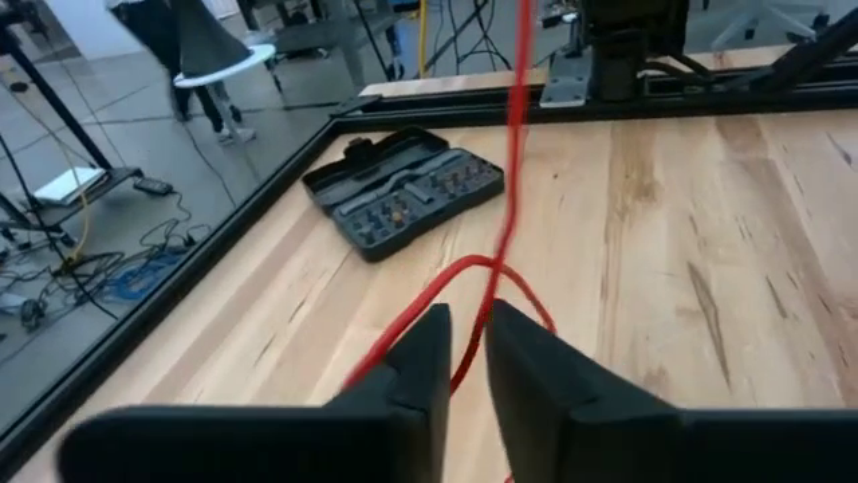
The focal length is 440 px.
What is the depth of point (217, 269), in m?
0.425
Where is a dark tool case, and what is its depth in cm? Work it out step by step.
Location: (404, 183)
Edge pixels: (332, 219), (457, 149)
Span in pixels = √((457 - 332)² + (219 - 149)²) = 143 px
Real span ≈ 15.1 cm
Distance from the camera = focal length × real span / span in pixels = 440 × 15.1 / 143 = 46.5 cm
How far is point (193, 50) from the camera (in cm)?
156.4
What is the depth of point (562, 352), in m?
0.075
